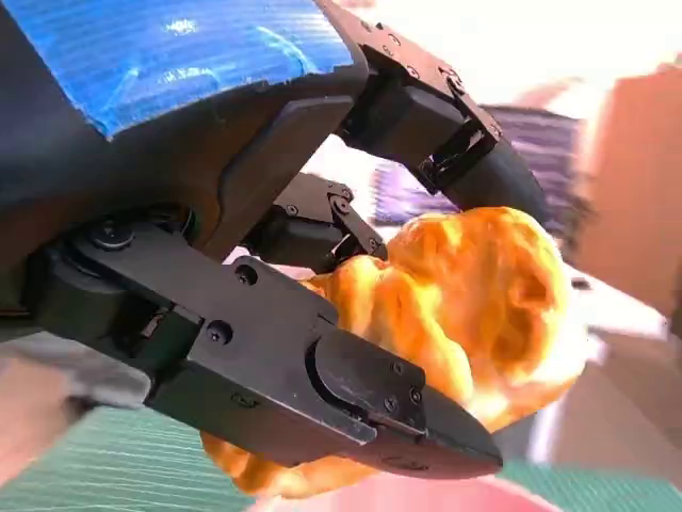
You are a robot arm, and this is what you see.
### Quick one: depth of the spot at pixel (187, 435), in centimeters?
38.9 centimeters, roughly.

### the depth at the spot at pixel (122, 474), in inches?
About 13.1 inches from the camera.

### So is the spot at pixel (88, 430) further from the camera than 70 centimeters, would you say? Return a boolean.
False

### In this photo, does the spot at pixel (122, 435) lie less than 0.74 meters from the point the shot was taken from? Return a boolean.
True

